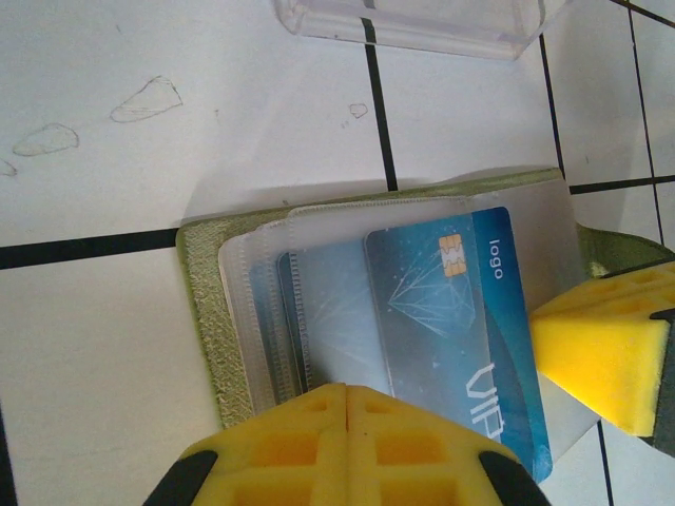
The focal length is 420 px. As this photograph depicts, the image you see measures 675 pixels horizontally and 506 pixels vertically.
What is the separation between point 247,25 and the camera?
10.2cm

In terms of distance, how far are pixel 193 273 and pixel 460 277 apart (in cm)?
7.0

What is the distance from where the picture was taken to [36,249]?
76 millimetres

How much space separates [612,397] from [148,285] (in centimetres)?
12.3

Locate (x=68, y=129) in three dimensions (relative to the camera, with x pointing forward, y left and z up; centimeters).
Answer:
(8.0, 5.2, 2.4)

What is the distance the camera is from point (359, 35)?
0.120 metres

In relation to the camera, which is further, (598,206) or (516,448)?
(598,206)

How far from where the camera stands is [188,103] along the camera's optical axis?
9.3 centimetres

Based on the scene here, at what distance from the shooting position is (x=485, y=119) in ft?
0.500

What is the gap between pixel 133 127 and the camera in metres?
0.086

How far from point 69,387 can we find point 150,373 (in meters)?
0.014

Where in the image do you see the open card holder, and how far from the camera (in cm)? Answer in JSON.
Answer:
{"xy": [206, 327], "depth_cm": 9.0}

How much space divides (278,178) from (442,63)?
7.8 centimetres

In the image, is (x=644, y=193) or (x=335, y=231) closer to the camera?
(x=335, y=231)

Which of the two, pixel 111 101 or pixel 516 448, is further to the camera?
pixel 516 448

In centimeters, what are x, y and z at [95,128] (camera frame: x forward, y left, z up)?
(8.2, 4.8, 2.5)

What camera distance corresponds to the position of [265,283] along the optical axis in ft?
0.302

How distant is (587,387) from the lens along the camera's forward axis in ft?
0.392
